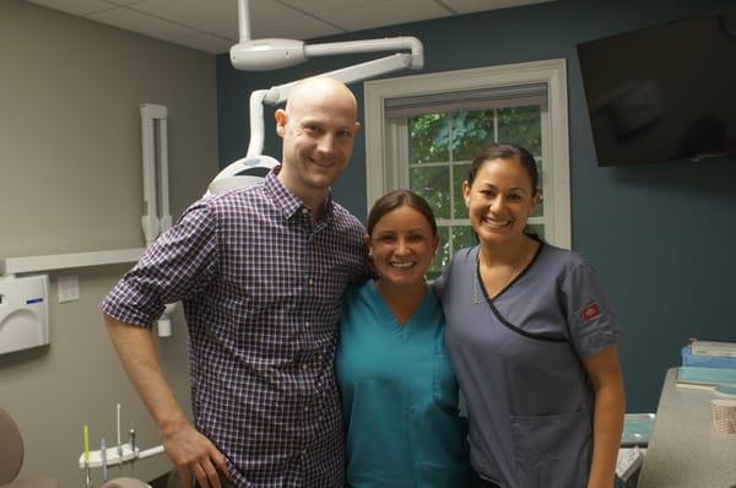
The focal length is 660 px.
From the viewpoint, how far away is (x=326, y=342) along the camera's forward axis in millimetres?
1453

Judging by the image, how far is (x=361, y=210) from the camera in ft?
11.8

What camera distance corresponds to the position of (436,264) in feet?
12.0

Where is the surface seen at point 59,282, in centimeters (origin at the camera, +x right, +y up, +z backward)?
(-139, -17, -297)

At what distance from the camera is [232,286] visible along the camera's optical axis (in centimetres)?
136

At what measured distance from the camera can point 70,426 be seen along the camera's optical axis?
302cm

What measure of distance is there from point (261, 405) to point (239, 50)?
1321 mm

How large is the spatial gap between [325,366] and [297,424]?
0.46 feet

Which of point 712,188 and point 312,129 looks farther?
point 712,188

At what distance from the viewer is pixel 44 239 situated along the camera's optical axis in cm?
290

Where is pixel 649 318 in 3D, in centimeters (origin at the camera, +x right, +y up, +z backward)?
(127, -33, -297)

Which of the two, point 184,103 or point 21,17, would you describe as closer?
point 21,17

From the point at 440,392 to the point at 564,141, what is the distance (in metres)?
2.01

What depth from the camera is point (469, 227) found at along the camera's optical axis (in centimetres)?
351

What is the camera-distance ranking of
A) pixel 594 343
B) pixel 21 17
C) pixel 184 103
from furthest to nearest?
pixel 184 103 > pixel 21 17 > pixel 594 343

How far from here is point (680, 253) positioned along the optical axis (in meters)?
2.90

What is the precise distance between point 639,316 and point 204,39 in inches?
102

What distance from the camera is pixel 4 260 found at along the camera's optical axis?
8.72 feet

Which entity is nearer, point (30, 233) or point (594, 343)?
point (594, 343)

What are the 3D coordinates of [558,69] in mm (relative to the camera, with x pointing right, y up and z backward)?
(887, 813, -3066)

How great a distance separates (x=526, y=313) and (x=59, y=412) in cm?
247

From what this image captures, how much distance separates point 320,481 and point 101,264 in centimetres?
203

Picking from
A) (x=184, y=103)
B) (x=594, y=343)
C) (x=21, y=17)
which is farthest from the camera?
(x=184, y=103)
